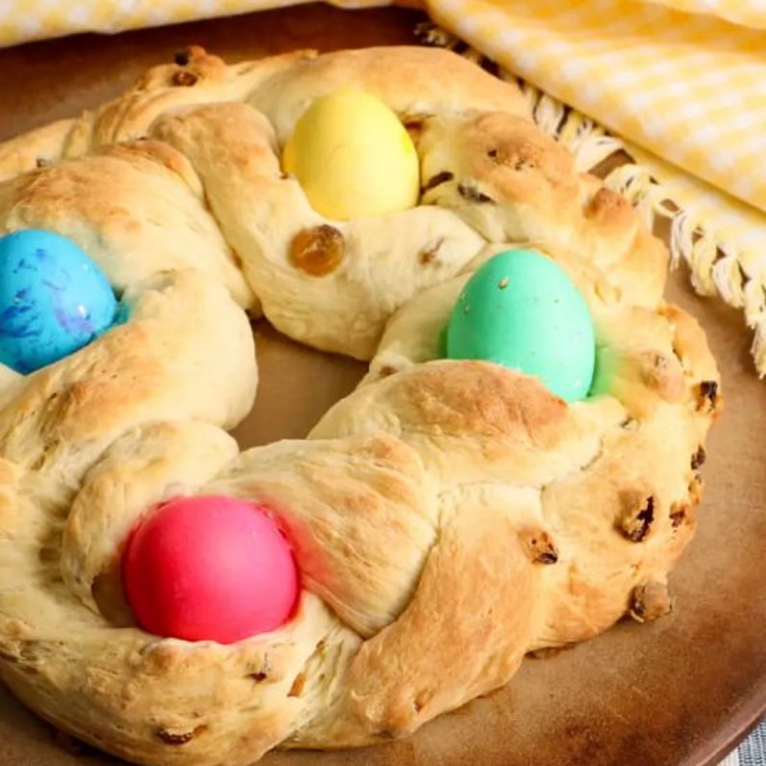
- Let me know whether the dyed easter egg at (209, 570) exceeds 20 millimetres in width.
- yes
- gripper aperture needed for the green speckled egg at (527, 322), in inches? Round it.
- 2 inches
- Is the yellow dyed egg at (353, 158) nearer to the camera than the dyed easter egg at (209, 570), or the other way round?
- the dyed easter egg
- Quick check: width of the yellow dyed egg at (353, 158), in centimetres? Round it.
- 4 centimetres
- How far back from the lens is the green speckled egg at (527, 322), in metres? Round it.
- 0.58 metres
